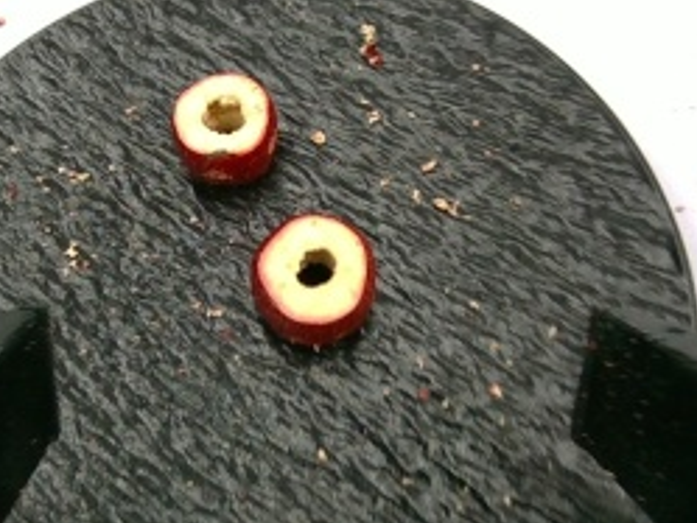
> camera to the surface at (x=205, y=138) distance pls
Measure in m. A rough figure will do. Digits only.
0.16
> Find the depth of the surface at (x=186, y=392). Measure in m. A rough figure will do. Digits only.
0.15
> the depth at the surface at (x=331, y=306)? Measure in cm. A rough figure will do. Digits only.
14
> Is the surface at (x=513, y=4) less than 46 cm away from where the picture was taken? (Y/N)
Y.
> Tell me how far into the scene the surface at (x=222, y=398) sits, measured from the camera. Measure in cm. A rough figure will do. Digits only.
15
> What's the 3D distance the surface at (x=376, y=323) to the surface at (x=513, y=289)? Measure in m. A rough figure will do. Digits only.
0.03
